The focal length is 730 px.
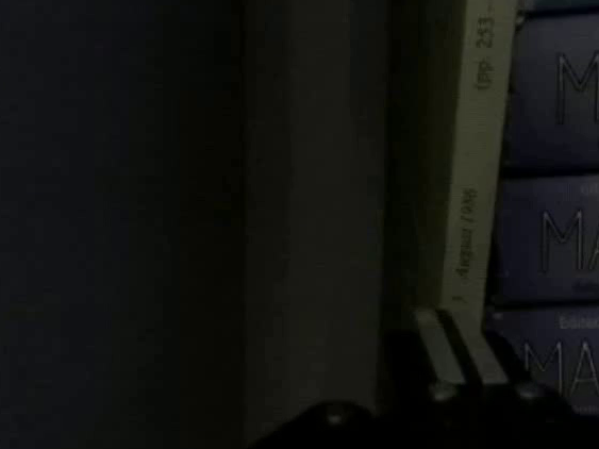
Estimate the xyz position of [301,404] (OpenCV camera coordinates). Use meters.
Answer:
(0.001, 0.101, 0.401)

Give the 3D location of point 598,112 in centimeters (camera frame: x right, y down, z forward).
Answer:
(8.3, -3.1, 20.4)

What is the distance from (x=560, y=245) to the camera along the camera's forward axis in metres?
0.215

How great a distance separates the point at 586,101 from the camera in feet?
0.667

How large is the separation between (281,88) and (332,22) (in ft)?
0.133

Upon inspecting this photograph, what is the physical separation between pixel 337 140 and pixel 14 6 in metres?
0.255

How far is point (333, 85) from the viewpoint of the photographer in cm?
37.0

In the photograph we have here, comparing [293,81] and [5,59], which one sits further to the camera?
[293,81]

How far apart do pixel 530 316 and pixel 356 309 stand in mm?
170

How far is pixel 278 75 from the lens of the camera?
0.372 meters

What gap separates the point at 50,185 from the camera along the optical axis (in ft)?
0.470

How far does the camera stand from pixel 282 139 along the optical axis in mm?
377

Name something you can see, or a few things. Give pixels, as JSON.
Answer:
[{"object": "book", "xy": [486, 78]}]

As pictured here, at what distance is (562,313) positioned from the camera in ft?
0.721

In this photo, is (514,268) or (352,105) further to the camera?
(352,105)

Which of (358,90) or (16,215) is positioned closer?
(16,215)

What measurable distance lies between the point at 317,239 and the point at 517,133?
18.6 cm

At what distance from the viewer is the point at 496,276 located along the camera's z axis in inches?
8.64
